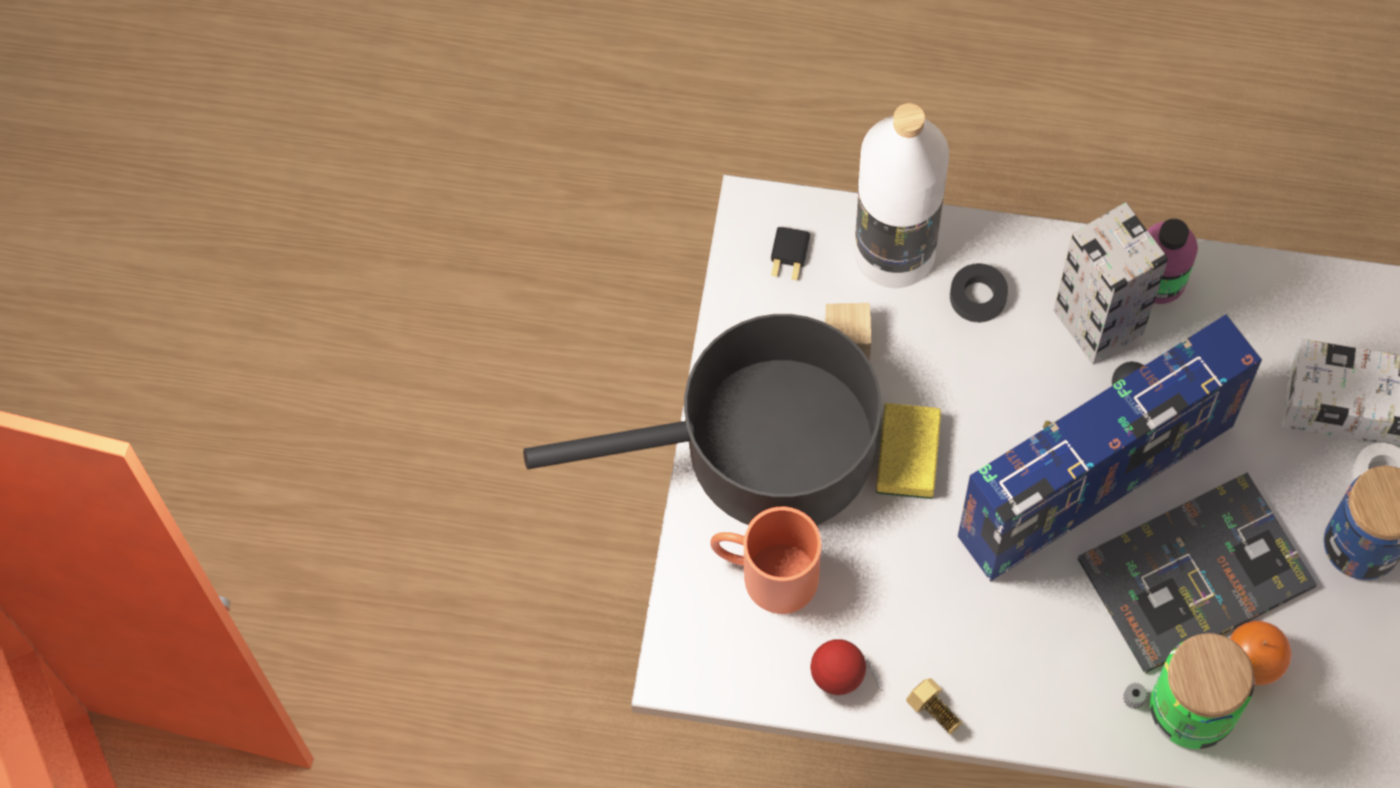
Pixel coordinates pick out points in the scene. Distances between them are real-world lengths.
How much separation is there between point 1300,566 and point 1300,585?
20 mm

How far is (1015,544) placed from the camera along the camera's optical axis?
279.9 centimetres

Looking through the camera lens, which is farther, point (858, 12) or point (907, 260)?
point (858, 12)

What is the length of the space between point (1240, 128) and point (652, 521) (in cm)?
102.6

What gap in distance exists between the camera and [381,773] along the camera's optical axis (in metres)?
3.676

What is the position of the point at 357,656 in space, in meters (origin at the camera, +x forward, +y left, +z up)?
(3.737, 0.458, -0.351)

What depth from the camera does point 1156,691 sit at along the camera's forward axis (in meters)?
2.768

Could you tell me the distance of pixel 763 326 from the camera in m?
2.881

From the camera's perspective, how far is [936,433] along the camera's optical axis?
2.901m

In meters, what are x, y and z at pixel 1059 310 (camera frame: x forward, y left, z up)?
(2.963, -0.381, 0.089)

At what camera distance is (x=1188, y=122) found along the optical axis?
4010 millimetres

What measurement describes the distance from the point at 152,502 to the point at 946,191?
5.208 feet

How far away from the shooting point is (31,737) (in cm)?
309.3

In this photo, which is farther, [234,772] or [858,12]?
[858,12]

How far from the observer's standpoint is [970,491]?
2.749 meters

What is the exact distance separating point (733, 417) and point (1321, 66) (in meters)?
1.483
